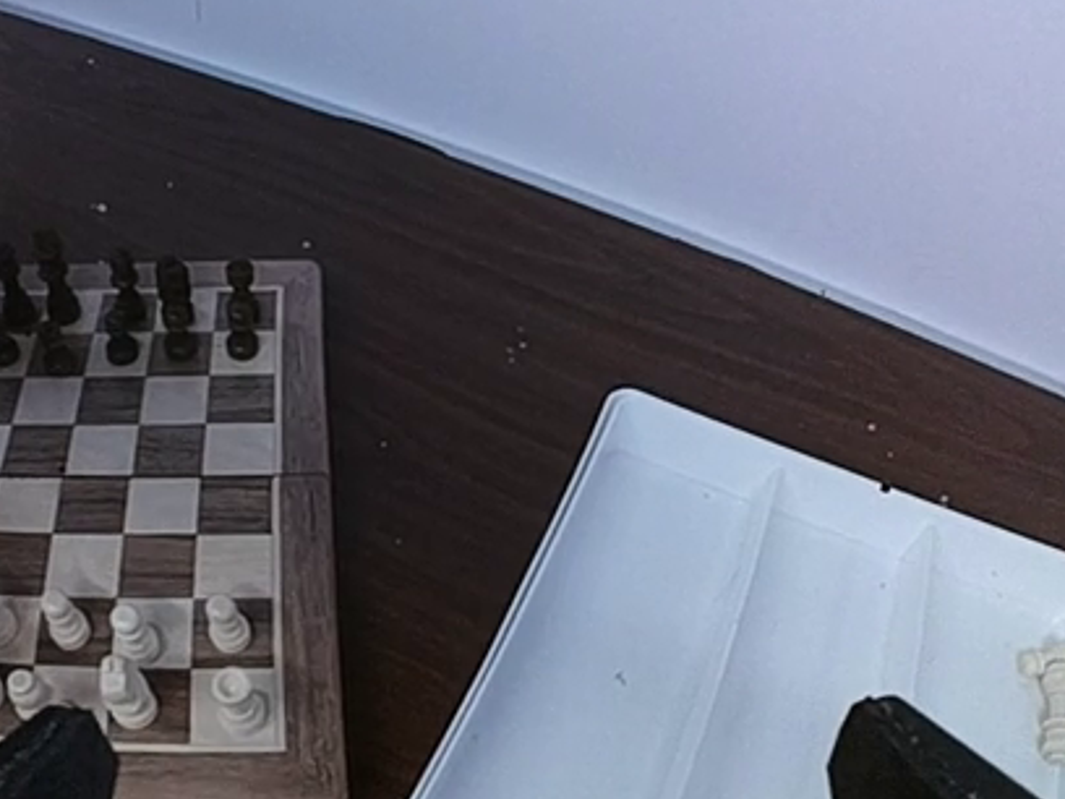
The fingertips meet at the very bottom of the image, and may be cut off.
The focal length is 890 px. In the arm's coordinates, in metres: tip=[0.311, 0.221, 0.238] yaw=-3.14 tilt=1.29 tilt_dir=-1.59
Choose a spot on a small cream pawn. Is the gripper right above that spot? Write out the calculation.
Small cream pawn: pixel (228, 627)
Where the gripper would land: below the picture
Gap right in the picture ≈ -0.072 m
Gap up in the picture ≈ 0.117 m
Picture right, in the arm's axes = (cos(yaw), sin(yaw)) = (cos(-3.14), sin(-3.14)) = (-1.000, -0.002)
Picture up, in the arm's axes = (-sin(yaw), cos(yaw)) = (0.002, -1.000)
Move = gap right * picture right + gap up * picture up = -0.072 * (-1.000, -0.002) + 0.117 * (0.002, -1.000) = (0.072, -0.117) m
Goal = tip + move = (0.311, 0.221) + (0.072, -0.117) = (0.383, 0.104) m
Distance to move = sqrt(0.072^2 + (-0.117)^2) = 0.137 m
Lined up (within 0.02 m)? 0.137 >= 0.02, so no
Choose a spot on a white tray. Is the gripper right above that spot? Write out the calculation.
White tray: pixel (726, 588)
Where the gripper would land: below the picture
Gap right in the picture ≈ 0.132 m
Gap up in the picture ≈ 0.162 m
Picture right, in the arm's axes = (cos(yaw), sin(yaw)) = (cos(-3.14), sin(-3.14)) = (-1.000, -0.002)
Picture up, in the arm's axes = (-sin(yaw), cos(yaw)) = (0.002, -1.000)
Move = gap right * picture right + gap up * picture up = 0.132 * (-1.000, -0.002) + 0.162 * (0.002, -1.000) = (-0.132, -0.162) m
Goal = tip + move = (0.311, 0.221) + (-0.132, -0.162) = (0.179, 0.059) m
Distance to move = sqrt((-0.132)^2 + (-0.162)^2) = 0.209 m
Lined up (within 0.02 m)? 0.209 >= 0.02, so no
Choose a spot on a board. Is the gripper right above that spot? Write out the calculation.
Board: pixel (160, 484)
Where the gripper would land: below the picture
Gap right in the picture ≈ -0.114 m
Gap up in the picture ≈ 0.185 m
Picture right, in the arm's axes = (cos(yaw), sin(yaw)) = (cos(-3.14), sin(-3.14)) = (-1.000, -0.002)
Picture up, in the arm's axes = (-sin(yaw), cos(yaw)) = (0.002, -1.000)
Move = gap right * picture right + gap up * picture up = -0.114 * (-1.000, -0.002) + 0.185 * (0.002, -1.000) = (0.114, -0.185) m
Goal = tip + move = (0.311, 0.221) + (0.114, -0.185) = (0.425, 0.036) m
Distance to move = sqrt(0.114^2 + (-0.185)^2) = 0.217 m
Lined up (within 0.02 m)? 0.217 >= 0.02, so no
